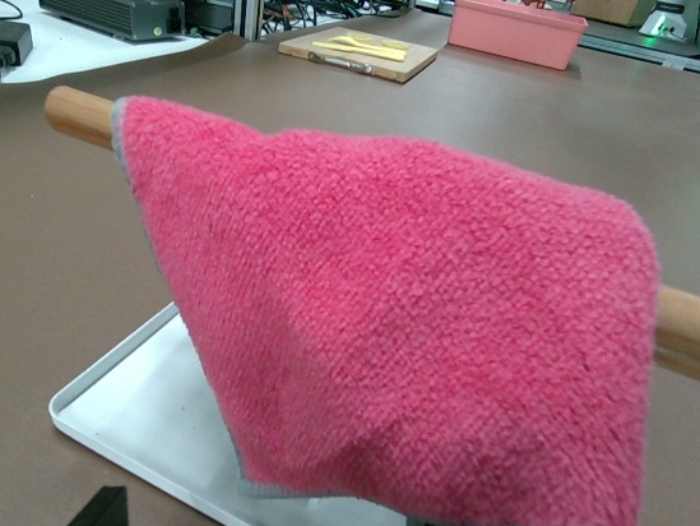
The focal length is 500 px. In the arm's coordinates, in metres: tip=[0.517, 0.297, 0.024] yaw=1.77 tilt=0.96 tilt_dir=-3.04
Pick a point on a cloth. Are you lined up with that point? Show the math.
Cloth: pixel (418, 318)
Where the gripper would land if lowered vertically: (268, 499)
Offset right in the picture ≈ 0.027 m
Offset up in the picture ≈ -0.003 m
Picture right, in the arm's axes = (cos(yaw), sin(yaw)) = (cos(1.77), sin(1.77)) = (-0.198, 0.980)
Picture up, in the arm's axes = (-sin(yaw), cos(yaw)) = (-0.980, -0.198)
Move = offset right * picture right + offset up * picture up = 0.027 * (-0.198, 0.980) + (-0.003) * (-0.980, -0.198) = (-0.002, 0.027) m
Target = tip + move = (0.517, 0.297) + (-0.002, 0.027) = (0.515, 0.324) m
Distance to move = sqrt((-0.002)^2 + 0.027^2) = 0.027 m
Lined up (within 0.02 m)? 0.027 >= 0.02, so no
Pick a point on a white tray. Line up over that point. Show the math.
White tray: pixel (140, 407)
Where the gripper would land if lowered vertically: (268, 499)
Offset right in the picture ≈ -0.059 m
Offset up in the picture ≈ 0.062 m
Picture right, in the arm's axes = (cos(yaw), sin(yaw)) = (cos(1.77), sin(1.77)) = (-0.198, 0.980)
Picture up, in the arm's axes = (-sin(yaw), cos(yaw)) = (-0.980, -0.198)
Move = offset right * picture right + offset up * picture up = -0.059 * (-0.198, 0.980) + 0.062 * (-0.980, -0.198) = (-0.049, -0.070) m
Target = tip + move = (0.517, 0.297) + (-0.049, -0.070) = (0.468, 0.227) m
Distance to move = sqrt((-0.049)^2 + (-0.070)^2) = 0.085 m
Lined up to begin with (within 0.02 m)? 0.085 >= 0.02, so no
